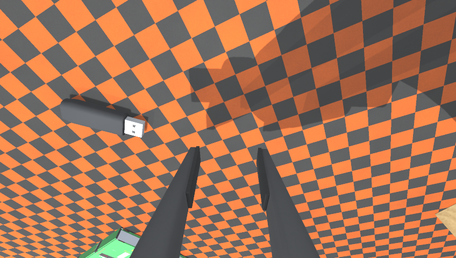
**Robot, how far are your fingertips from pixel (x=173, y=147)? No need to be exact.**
roughly 0.05 metres

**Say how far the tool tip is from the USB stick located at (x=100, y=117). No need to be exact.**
roughly 0.09 metres

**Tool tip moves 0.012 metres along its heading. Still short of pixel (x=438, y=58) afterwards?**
yes

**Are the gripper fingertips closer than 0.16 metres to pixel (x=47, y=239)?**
no

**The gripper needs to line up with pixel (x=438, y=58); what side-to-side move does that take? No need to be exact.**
right: 0.12 metres

